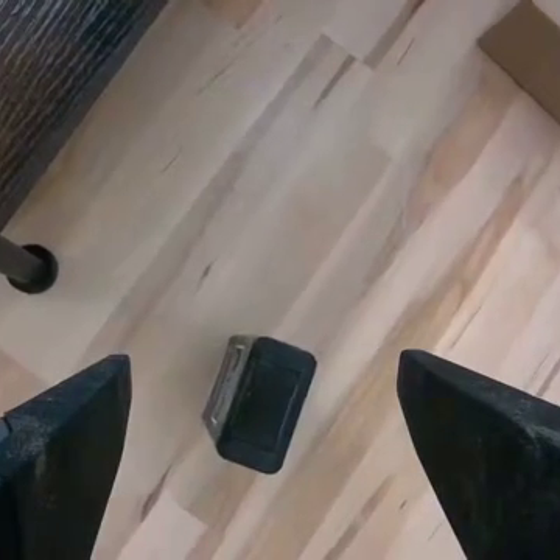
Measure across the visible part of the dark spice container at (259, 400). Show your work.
Real span ≈ 5.7 cm
Edges: (234, 462), (276, 341)
Apparent span = √((276 - 234)² + (462 - 341)²) = 128 px
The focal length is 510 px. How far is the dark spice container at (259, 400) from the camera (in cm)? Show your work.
Depth = focal length × real span / apparent span = 510 × 5.7 / 128 = 22.7 cm
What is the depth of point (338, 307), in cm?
31.6
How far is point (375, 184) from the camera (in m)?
0.326
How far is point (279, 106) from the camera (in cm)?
32.4
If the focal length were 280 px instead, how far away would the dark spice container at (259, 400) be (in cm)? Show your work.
Depth = focal length × real span / apparent span = 280 × 5.7 / 128 = 12.5 cm
